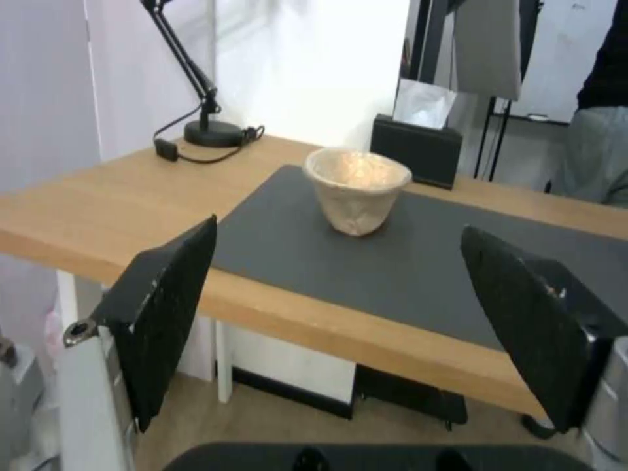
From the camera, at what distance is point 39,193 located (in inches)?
17.49

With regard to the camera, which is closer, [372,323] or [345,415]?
[372,323]

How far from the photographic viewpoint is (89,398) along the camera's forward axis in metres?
0.062

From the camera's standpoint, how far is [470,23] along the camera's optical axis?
184.3 centimetres

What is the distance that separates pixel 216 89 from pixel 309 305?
62.1 cm

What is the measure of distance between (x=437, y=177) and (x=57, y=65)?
1.018 metres

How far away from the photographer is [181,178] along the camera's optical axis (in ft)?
1.836

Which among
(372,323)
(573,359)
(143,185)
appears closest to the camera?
(573,359)

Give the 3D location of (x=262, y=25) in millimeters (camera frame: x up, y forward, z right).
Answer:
(446, 883, -142)

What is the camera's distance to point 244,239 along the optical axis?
16.08 inches

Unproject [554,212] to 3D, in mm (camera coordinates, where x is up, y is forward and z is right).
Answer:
(42, 673, 514)

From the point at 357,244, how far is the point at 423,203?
23.5cm

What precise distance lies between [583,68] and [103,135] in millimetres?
3142

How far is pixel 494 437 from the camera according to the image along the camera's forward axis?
4.023ft

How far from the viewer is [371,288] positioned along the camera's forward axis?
1.156 feet

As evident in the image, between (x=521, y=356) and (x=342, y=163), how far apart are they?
468 mm

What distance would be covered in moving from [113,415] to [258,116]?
3.111ft

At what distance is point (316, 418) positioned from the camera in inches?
47.37

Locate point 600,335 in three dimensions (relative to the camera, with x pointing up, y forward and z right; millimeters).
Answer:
(-15, 67, 61)

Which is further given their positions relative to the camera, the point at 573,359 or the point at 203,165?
the point at 203,165

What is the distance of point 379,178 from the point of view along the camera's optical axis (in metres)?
0.538

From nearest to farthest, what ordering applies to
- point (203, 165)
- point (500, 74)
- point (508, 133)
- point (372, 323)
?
point (372, 323)
point (203, 165)
point (500, 74)
point (508, 133)

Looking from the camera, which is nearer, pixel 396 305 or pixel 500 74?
pixel 396 305
